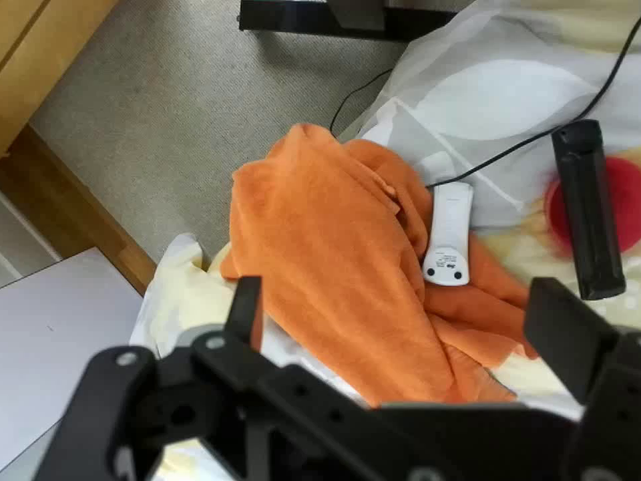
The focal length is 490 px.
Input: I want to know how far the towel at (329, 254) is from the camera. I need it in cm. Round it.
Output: 61
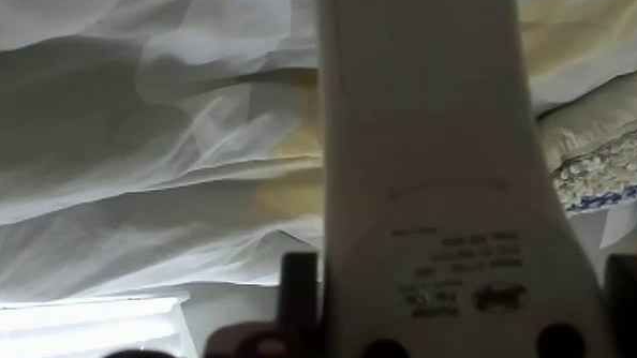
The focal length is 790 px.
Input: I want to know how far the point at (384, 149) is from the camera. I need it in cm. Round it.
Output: 17
